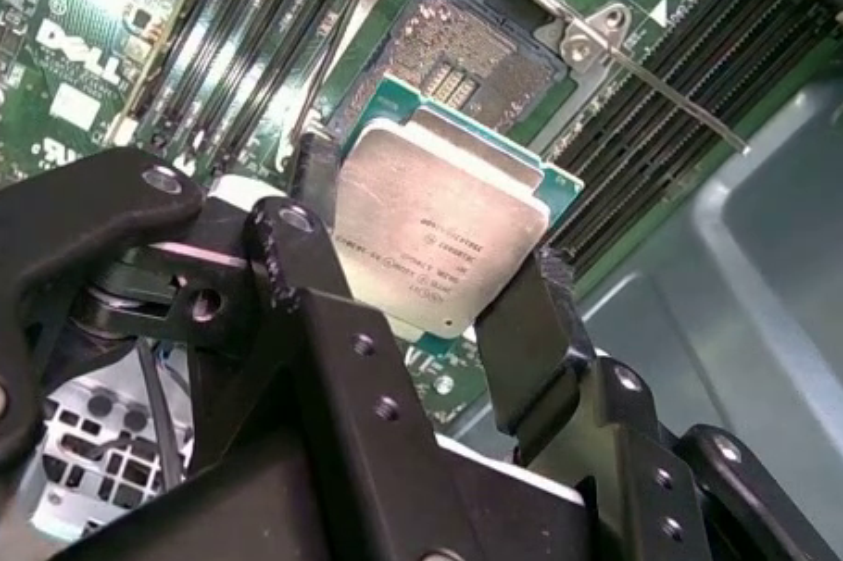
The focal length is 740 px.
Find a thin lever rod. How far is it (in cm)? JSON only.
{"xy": [677, 100], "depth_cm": 22.5}
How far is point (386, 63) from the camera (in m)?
0.22
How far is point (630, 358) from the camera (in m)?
0.24
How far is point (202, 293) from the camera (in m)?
0.11
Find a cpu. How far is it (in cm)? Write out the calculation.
Location: (445, 241)
Edges: (339, 168), (517, 269)
Apparent size = sqrt((517 - 339)^2 + (269 - 168)^2) = 205 px
Actual size: about 4.2 cm
Depth = focal length * actual size / apparent size = 740 * 4.2 / 205 = 15.2 cm
